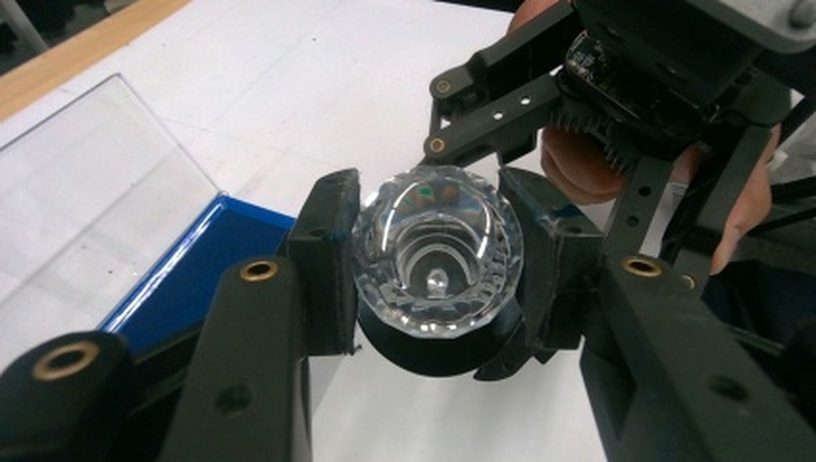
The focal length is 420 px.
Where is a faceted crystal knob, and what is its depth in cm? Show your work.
Position in the image: (437, 253)
Opposite edges: (438, 166), (438, 339)
Span in pixels = 339 - 166 = 173 px
Real span ≈ 3.9 cm
Depth = focal length * real span / span in pixels = 420 * 3.9 / 173 = 9.5 cm
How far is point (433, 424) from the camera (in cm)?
19.6
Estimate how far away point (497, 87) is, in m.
0.15
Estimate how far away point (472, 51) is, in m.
0.40
